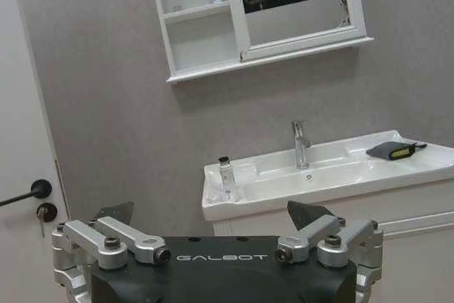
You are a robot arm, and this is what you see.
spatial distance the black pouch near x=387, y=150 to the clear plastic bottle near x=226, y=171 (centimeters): 60.1
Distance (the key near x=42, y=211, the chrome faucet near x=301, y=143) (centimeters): 93.4
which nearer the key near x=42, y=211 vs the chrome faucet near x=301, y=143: key
